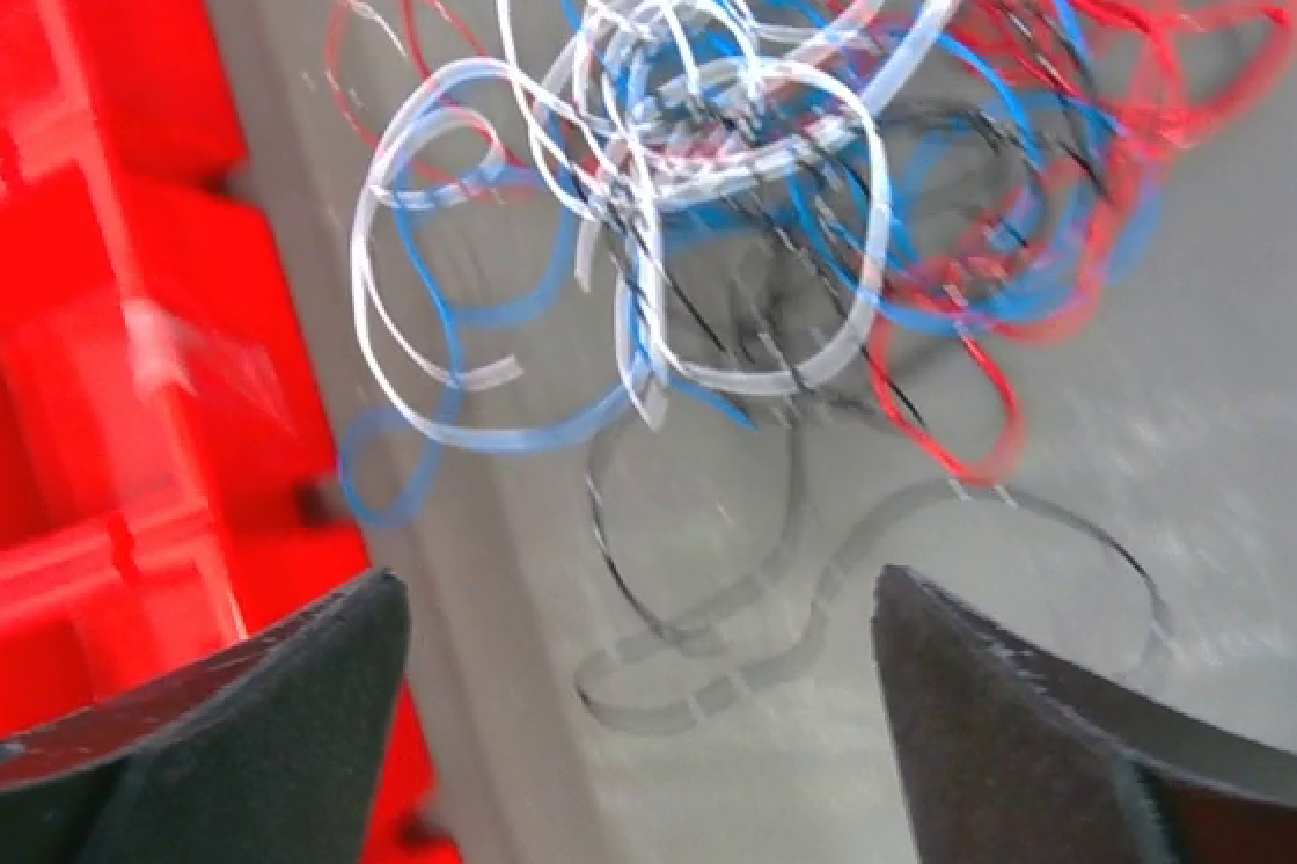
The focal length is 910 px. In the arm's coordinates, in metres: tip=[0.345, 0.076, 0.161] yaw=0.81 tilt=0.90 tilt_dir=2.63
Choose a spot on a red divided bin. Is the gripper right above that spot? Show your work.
Red divided bin: at (123, 425)
Spot straight below the gripper: (782, 520)
Gap right in the image ≈ -0.262 m
Gap up in the image ≈ 0.031 m
Image right, in the arm's axes = (cos(yaw), sin(yaw)) = (cos(0.81), sin(0.81)) = (0.689, 0.724)
Image up, in the arm's axes = (-sin(yaw), cos(yaw)) = (-0.724, 0.689)
Move = gap right × image right + gap up × image up = -0.262 × (0.689, 0.724) + 0.031 × (-0.724, 0.689) = (-0.203, -0.168) m
Target = tip + move = (0.345, 0.076) + (-0.203, -0.168) = (0.142, -0.092) m
Distance to move = √((-0.203)² + (-0.168)²) = 0.264 m
Lined up (within 0.02 m)? 0.264 ≥ 0.02, so no
